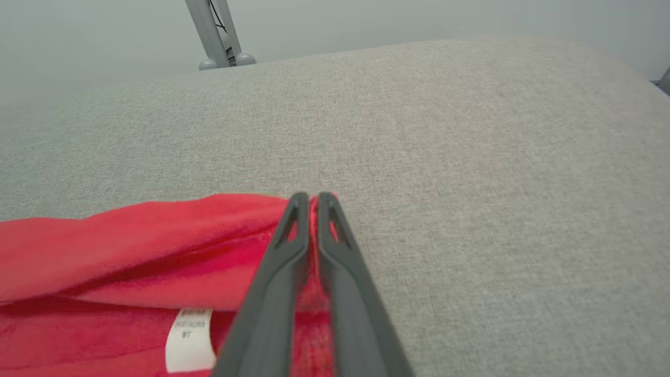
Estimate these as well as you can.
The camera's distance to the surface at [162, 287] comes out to 13.8 cm.
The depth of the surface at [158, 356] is 13.0 cm.
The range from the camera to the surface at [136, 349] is 13.4 cm.
